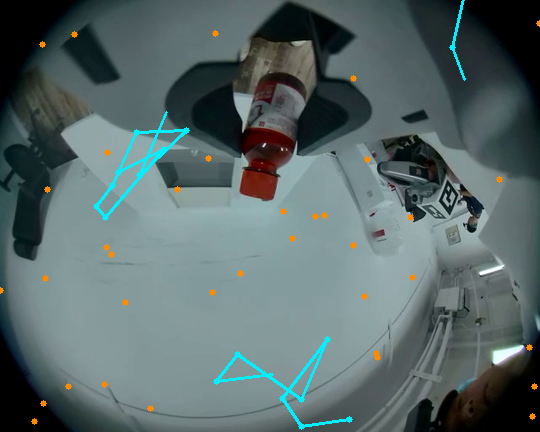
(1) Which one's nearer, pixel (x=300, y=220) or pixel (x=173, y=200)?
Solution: Pixel (x=173, y=200) is closer to the camera.
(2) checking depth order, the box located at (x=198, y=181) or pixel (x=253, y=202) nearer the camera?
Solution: The box located at (x=198, y=181) is closer to the camera.
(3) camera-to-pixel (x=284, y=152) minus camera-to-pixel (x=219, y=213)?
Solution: Estimated -0.572 metres.
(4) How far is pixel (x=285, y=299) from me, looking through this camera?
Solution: Its depth is about 0.594 metres.
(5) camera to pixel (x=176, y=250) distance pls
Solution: Close to 0.531 metres.
